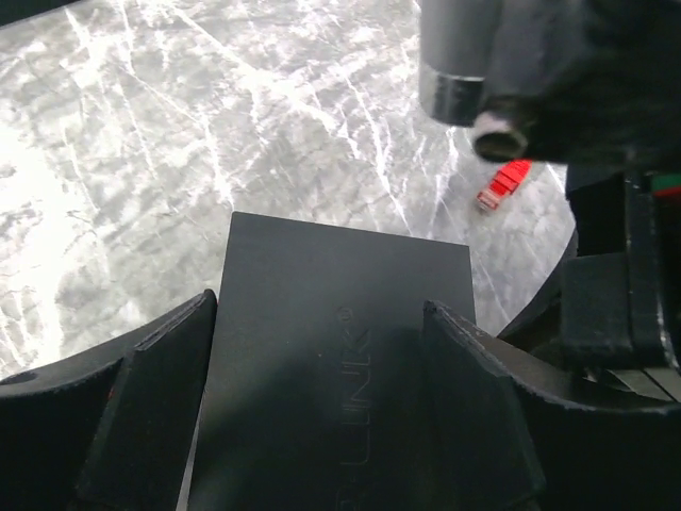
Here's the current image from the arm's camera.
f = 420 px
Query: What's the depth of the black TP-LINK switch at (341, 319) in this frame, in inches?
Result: Approximately 5.9in.
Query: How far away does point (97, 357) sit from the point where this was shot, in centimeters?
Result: Approximately 9.0cm.
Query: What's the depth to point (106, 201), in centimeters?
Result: Approximately 17.3cm.
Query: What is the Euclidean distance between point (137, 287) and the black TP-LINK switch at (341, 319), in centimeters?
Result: Approximately 8.2cm.
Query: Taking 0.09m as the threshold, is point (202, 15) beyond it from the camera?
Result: Yes.
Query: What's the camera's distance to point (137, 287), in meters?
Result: Approximately 0.163m.
